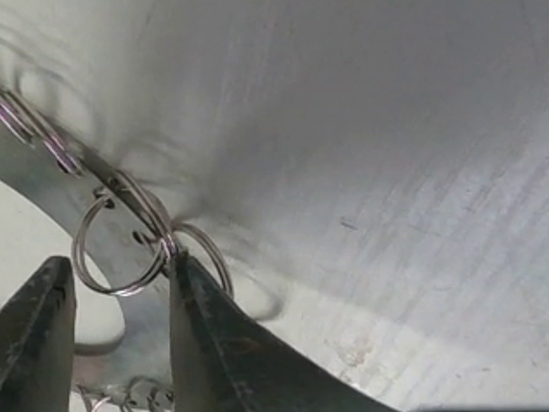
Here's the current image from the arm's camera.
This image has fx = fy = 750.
The range from the camera to the point at [397, 57] is 10.9 cm.
Of the point at [52, 21] and the point at [111, 180], the more remote from the camera is the point at [111, 180].
The point at [232, 404] lies at roughly 7.6 cm from the camera.
From the viewpoint of this photo, the point at [64, 101] is 14.5 cm away.
Checking the point at [108, 348] against the point at [544, 348], the farther from the camera turns out to be the point at [108, 348].
As the crow flies, the point at [52, 21] to the point at [232, 404] is 8.3 cm.
